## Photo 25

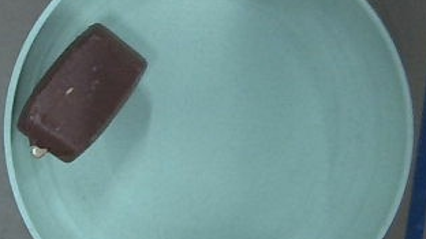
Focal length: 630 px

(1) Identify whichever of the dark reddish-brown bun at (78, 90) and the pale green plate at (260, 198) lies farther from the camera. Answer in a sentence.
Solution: The pale green plate is further away.
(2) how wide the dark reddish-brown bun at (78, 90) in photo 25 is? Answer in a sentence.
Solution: It measures about 3.6 centimeters.
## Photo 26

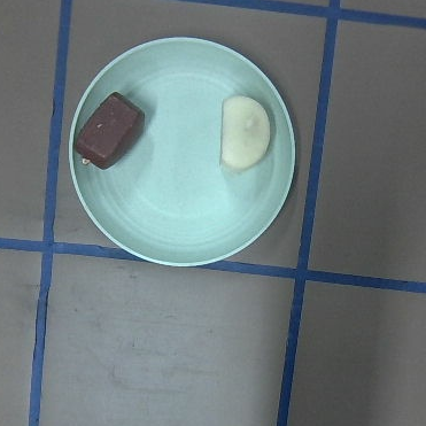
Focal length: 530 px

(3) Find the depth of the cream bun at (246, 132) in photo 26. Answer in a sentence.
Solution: It's roughly 45.5 centimeters from the lens.
